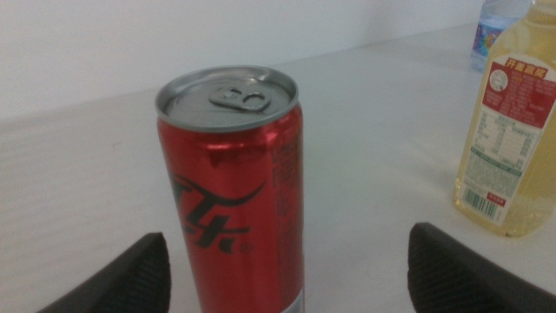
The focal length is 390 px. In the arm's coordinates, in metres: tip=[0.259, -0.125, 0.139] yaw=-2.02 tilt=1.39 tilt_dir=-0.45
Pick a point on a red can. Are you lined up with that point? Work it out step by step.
Red can: at (232, 188)
Going straight down, the gripper lands: below the image
Error right in the image ≈ -0.020 m
Error up in the image ≈ 0.025 m
Image right, in the arm's axes = (cos(yaw), sin(yaw)) = (cos(-2.02), sin(-2.02)) = (-0.434, -0.901)
Image up, in the arm's axes = (-sin(yaw), cos(yaw)) = (0.901, -0.434)
Move = error right × image right + error up × image up = -0.020 × (-0.434, -0.901) + 0.025 × (0.901, -0.434) = (0.031, 0.007) m
Goal = tip + move = (0.259, -0.125) + (0.031, 0.007) = (0.290, -0.118) m
Length of the move = √(0.031² + 0.007²) = 0.032 m
Lined up (within 0.02 m)? 0.032 ≥ 0.02, so no
